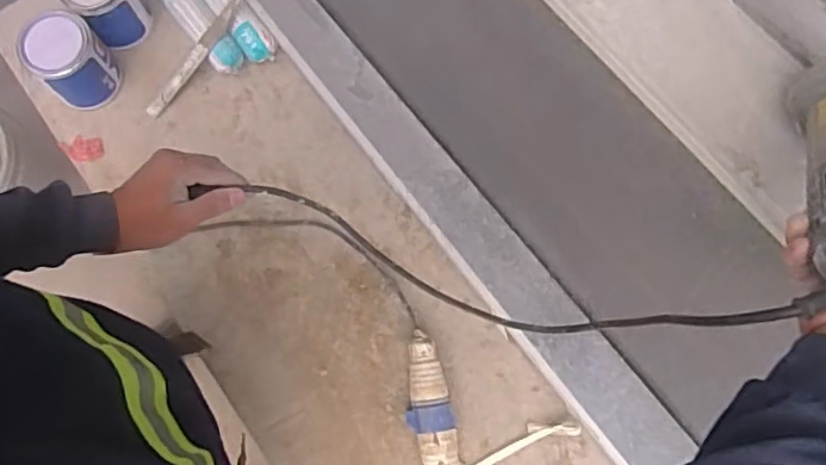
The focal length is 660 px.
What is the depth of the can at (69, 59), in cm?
95.6
